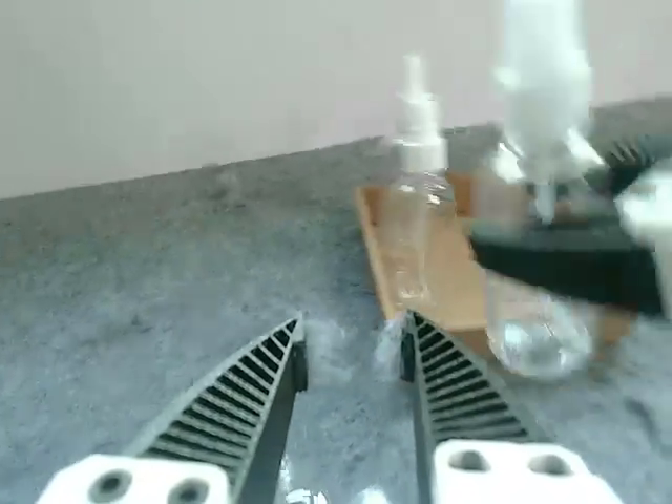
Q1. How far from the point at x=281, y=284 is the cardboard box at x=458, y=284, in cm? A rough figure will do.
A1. roughly 13 centimeters

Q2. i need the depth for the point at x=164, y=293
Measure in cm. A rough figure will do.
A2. roughly 36 centimeters

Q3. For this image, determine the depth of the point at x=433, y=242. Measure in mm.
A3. roughly 378 millimeters

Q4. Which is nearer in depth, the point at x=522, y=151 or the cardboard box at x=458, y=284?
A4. the point at x=522, y=151

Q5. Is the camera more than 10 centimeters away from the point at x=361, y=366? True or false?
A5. true

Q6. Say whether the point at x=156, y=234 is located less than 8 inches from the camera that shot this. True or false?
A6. false

